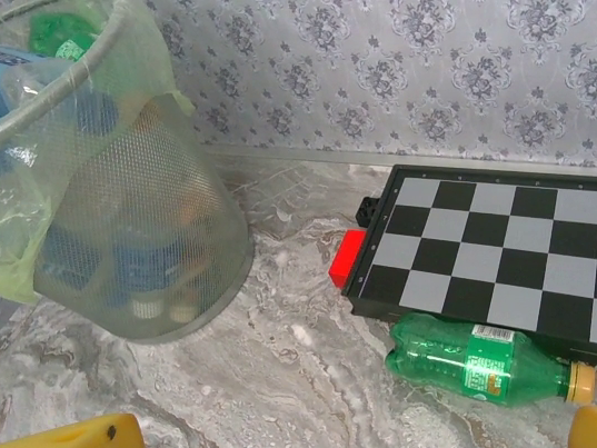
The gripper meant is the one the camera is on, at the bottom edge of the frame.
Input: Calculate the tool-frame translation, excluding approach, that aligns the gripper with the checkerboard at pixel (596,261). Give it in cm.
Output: 21.3 centimetres to the right / 8.3 centimetres down.
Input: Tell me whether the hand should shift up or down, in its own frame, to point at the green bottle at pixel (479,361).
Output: Down.
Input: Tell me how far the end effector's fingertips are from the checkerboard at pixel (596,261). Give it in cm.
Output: Approximately 35.4 centimetres.
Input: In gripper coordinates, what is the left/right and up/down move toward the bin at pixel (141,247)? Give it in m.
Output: 0.185 metres to the left / 0.074 metres down.
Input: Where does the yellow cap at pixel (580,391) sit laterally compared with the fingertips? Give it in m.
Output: 0.169 metres to the right.
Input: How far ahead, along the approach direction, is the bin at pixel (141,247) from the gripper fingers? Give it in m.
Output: Approximately 0.283 metres.
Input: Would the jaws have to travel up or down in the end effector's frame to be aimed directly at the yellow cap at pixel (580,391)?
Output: Down.
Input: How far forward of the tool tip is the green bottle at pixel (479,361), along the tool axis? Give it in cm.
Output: Approximately 20.1 centimetres.
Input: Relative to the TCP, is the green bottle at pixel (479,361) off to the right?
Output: Yes.
